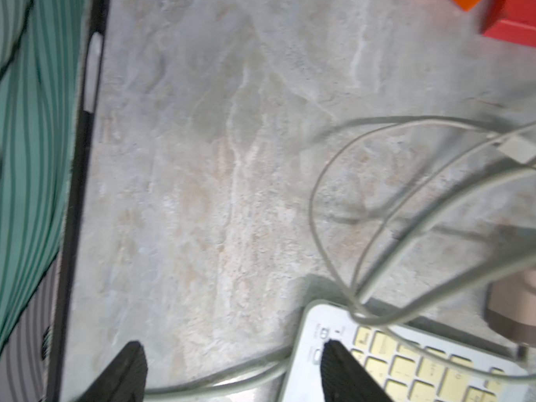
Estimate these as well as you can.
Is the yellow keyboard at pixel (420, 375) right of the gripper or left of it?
right
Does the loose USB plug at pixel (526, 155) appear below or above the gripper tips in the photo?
above
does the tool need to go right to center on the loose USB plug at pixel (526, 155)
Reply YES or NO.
YES
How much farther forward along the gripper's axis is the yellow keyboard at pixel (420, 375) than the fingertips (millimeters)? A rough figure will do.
57 mm
